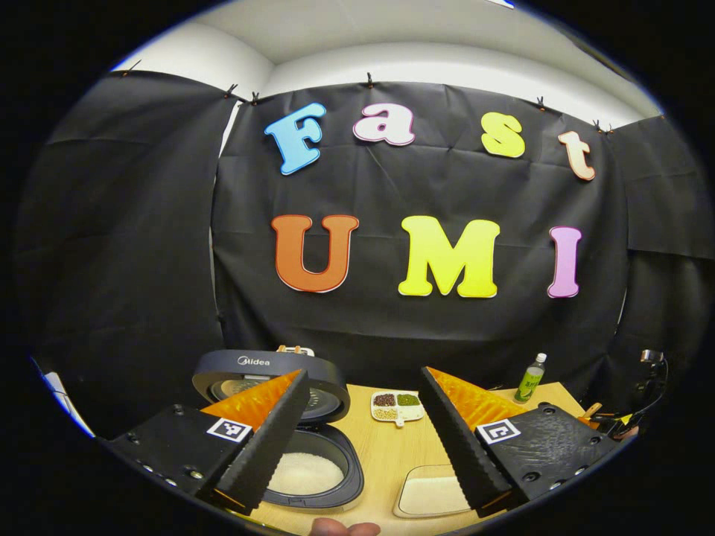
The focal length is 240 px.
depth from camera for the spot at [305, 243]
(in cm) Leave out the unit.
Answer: 79.1
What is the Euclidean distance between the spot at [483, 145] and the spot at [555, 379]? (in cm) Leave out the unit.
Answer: 108.1
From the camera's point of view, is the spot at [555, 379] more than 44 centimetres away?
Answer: Yes.
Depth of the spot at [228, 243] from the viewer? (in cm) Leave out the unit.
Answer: 80.2
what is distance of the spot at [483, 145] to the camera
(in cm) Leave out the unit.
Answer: 64.3
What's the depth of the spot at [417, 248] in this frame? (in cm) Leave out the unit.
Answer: 72.8
